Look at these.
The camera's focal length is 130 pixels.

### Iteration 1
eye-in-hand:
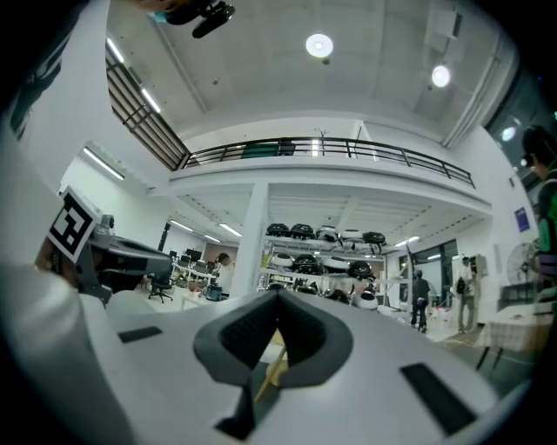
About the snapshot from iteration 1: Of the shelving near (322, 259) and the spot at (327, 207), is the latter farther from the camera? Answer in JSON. {"answer": true}
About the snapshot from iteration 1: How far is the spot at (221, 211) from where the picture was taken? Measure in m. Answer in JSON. {"answer_m": 3.77}

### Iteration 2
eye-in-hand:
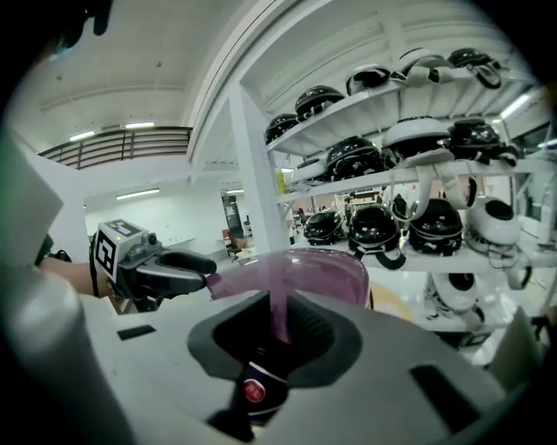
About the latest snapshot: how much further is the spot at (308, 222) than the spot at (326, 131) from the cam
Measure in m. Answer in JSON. {"answer_m": 0.30}
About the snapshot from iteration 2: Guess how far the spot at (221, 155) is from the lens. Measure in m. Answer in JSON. {"answer_m": 2.81}
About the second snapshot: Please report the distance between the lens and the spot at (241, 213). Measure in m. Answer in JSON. {"answer_m": 7.05}
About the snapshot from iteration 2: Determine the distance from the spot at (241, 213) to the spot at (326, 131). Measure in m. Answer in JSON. {"answer_m": 6.74}
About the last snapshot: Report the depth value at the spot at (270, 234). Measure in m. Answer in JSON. {"answer_m": 1.04}
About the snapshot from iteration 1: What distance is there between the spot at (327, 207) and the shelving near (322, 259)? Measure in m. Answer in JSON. {"answer_m": 1.54}
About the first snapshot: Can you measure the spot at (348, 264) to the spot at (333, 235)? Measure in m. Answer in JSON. {"answer_m": 0.40}
